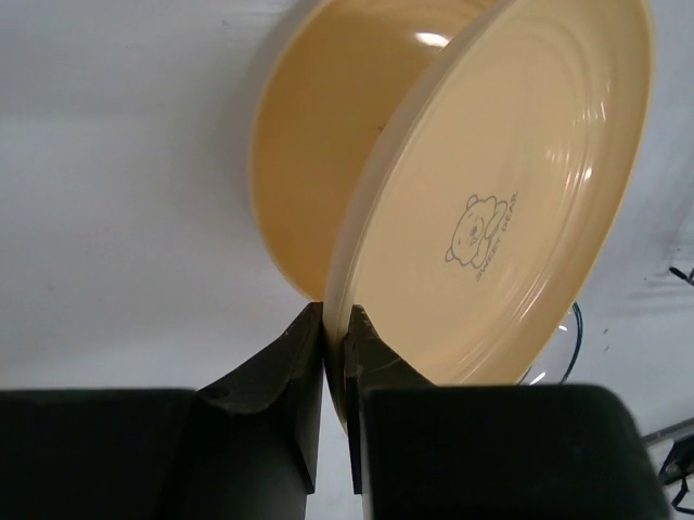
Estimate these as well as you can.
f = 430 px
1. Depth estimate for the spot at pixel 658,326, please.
0.441 m.
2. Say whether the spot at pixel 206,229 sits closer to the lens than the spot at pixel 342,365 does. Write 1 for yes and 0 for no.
0
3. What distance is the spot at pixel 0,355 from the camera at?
0.215 m.
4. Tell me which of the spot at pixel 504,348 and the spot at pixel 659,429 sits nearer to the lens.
The spot at pixel 504,348.
